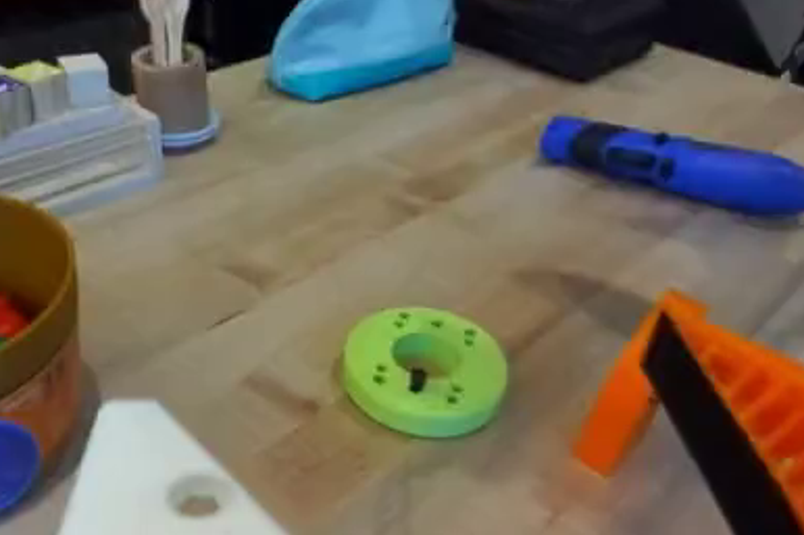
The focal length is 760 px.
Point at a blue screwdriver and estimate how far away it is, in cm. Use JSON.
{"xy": [759, 184], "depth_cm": 56.1}
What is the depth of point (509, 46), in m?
0.826
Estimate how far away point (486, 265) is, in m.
0.515
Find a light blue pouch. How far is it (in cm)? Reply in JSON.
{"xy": [365, 32], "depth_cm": 73.0}
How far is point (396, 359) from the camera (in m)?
0.425
